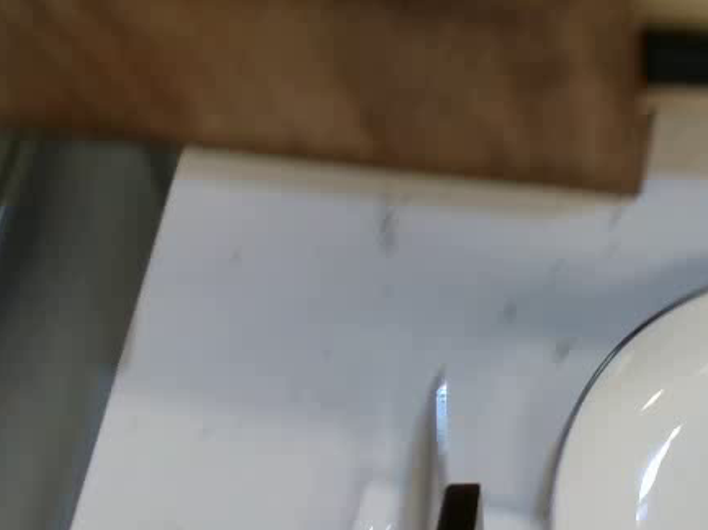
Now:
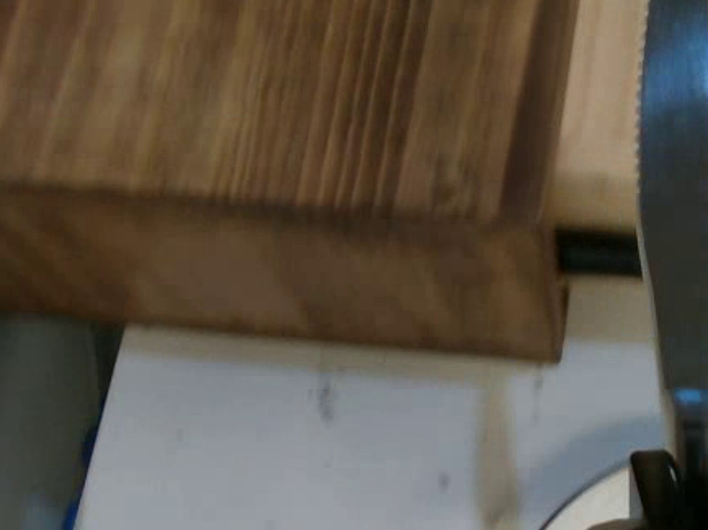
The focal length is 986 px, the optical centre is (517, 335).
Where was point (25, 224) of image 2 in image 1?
[68, 5]
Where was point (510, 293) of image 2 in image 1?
[587, 92]
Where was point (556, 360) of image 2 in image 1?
[637, 192]
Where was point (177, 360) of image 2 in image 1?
[235, 185]
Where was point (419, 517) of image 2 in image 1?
[481, 352]
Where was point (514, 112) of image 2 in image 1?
out of view
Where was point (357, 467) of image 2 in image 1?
[417, 299]
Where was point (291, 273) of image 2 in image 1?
[348, 69]
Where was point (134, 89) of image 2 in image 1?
out of view
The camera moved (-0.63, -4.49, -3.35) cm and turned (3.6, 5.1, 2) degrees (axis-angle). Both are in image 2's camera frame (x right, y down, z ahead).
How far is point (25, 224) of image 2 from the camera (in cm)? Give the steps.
Same point in image 1: (68, 5)
Lens distortion: small
With the camera's turn undone = (68, 5) rotated by (-3.6, -5.1, -2) degrees = (-44, 77)
Shift in y = 77 - 224 = -147 px
Pixels from centre = 77 - 335 = -258 px
Depth = (focal length · move down - pixels from centre · move ahead) / shift = (986 · (-4.49) - (-258) · (-3.35)) / (-147) = (-4427.14 - 864.3) / (-147) = -5291.44 / (-147) = 36.0 cm
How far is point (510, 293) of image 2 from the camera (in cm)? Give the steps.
Same point in image 1: (587, 92)
Lens distortion: small
With the camera's turn undone = (587, 92) rotated by (-3.6, -5.1, -2) degrees = (491, 157)
Shift in y = 157 - 293 = -136 px
Pixels from centre = 157 - 335 = -178 px
Depth = (focal length · move down - pixels from centre · move ahead) / shift = (986 · (-4.49) - (-178) · (-3.35)) / (-136) = (-4427.14 - 596.3) / (-136) = -5023.44 / (-136) = 36.9 cm
